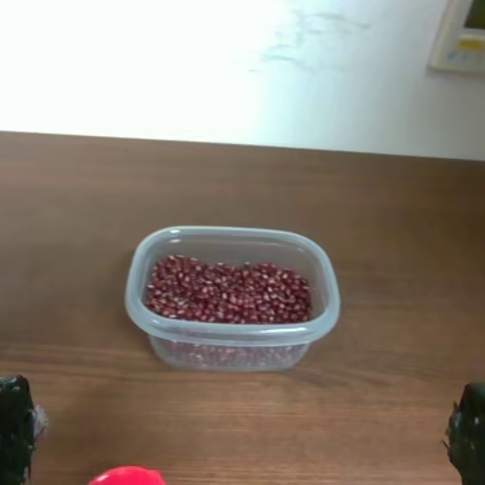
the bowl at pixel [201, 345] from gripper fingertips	0.24 metres
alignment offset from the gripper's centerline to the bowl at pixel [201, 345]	left: 0.04 metres; down: 0.13 metres
